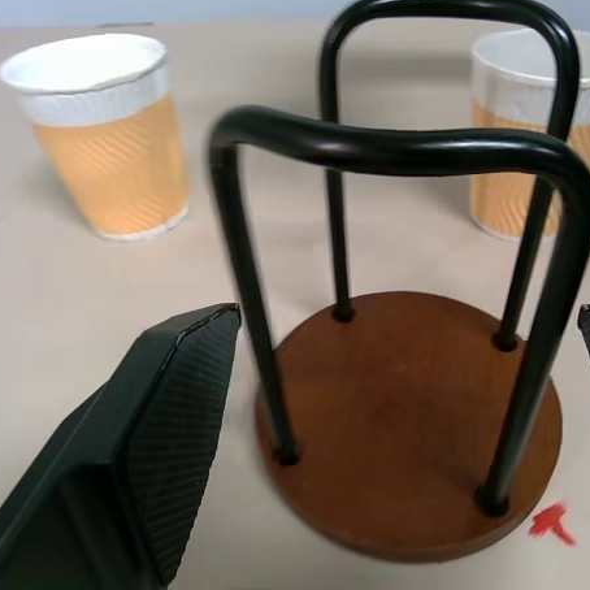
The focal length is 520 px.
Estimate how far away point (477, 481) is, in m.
0.16
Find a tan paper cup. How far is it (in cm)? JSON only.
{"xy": [96, 99], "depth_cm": 22.1}
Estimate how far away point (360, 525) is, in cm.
14.9
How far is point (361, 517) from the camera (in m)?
0.15
